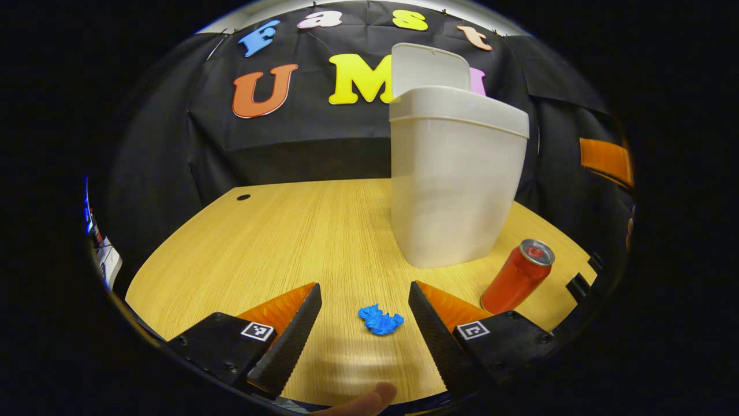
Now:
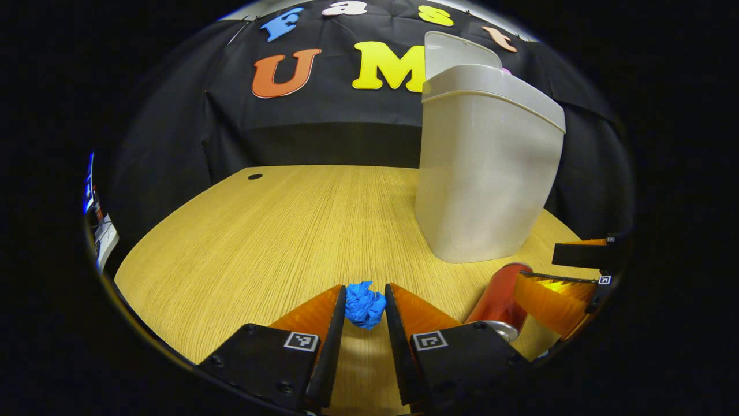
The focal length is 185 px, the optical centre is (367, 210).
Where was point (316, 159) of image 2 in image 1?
[299, 176]
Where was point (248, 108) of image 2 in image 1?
[231, 128]
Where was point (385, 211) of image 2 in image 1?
[365, 224]
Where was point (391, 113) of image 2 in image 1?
[367, 127]
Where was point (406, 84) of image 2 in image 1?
[381, 96]
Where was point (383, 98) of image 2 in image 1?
[359, 112]
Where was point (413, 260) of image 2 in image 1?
[389, 268]
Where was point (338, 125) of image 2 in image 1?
[318, 143]
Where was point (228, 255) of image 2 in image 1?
[227, 272]
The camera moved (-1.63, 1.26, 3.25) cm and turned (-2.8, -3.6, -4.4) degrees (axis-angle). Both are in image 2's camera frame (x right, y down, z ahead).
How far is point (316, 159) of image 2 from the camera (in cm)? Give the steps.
Same point in image 1: (299, 176)
Lens distortion: too large to triangulate
Estimated depth ≈ 58.7 cm
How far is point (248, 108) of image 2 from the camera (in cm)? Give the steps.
Same point in image 1: (231, 128)
Lens distortion: too large to triangulate
Estimated depth ≈ 46.7 cm
